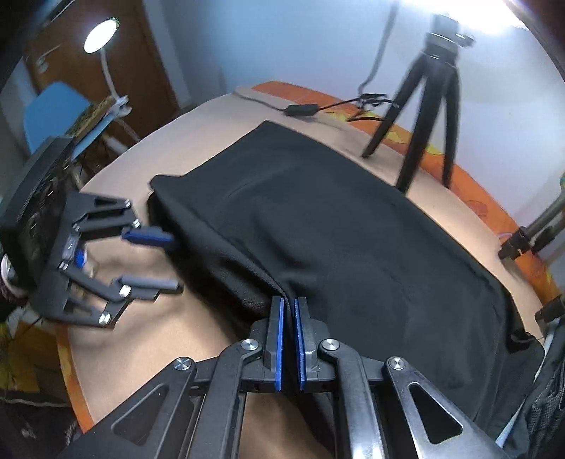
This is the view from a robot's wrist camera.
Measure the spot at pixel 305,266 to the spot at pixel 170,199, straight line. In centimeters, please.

15.6cm

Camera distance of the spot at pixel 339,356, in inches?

2.7in

